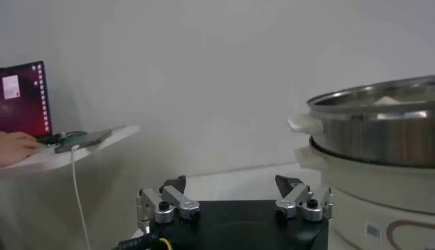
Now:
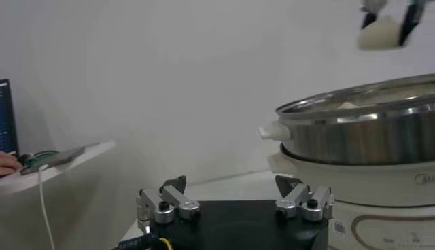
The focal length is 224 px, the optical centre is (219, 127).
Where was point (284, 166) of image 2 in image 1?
[313, 161]
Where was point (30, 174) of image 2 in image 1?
[64, 153]
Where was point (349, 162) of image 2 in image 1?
[389, 162]
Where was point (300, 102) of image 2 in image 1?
[334, 94]
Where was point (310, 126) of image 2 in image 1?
[346, 121]
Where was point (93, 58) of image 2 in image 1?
[122, 43]
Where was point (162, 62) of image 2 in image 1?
[188, 49]
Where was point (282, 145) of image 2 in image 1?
[311, 138]
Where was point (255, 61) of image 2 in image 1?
[285, 50]
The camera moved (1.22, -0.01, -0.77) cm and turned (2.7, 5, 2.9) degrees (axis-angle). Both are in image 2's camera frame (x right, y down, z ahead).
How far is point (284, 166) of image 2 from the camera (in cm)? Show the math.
In image 1: (313, 161)
Lens distortion: small
Corrected for the turn = (313, 161) rotated by (-2.7, -5, -2.9) degrees = (293, 166)
Parallax in x = 293 − 284 = 9 px, too small to triangulate
Depth ≈ 36.6 cm
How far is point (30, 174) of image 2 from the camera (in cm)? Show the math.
In image 1: (64, 153)
Lens distortion: small
Corrected for the turn = (64, 153) rotated by (-2.7, -5, -2.9) degrees = (34, 175)
Parallax in x = 34 − 30 = 4 px, too small to triangulate
Depth ≈ 38.0 cm
